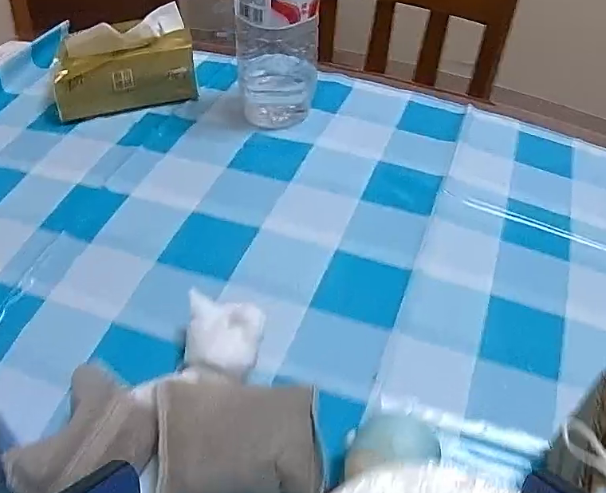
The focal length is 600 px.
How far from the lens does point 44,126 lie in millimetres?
512

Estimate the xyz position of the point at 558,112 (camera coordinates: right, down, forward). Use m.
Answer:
(0.891, -0.498, 1.936)

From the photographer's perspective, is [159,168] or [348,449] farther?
[159,168]

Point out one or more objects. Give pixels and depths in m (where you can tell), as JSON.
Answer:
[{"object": "water bottle", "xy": [277, 9]}, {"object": "white balled cloth", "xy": [226, 335], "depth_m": 0.308}, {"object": "small pale-blue plush toy", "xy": [394, 439], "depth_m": 0.255}, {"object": "gold tissue pack", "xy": [122, 73], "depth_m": 0.499}]

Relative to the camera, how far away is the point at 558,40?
1.772m

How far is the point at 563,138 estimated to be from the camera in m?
0.519

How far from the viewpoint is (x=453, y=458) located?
0.290m

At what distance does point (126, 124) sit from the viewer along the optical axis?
507 millimetres

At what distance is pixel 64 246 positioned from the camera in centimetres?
39.7

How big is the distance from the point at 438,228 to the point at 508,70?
1733 millimetres

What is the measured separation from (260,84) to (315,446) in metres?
0.305

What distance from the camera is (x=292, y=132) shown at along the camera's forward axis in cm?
49.9

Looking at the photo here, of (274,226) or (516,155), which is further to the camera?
(516,155)

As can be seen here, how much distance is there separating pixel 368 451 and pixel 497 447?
8.7cm

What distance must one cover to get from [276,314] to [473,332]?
121 millimetres

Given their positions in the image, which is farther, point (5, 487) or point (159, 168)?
point (159, 168)

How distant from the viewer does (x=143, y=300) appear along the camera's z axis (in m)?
0.364

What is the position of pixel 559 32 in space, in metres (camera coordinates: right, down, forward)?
(0.826, -0.736, 1.750)
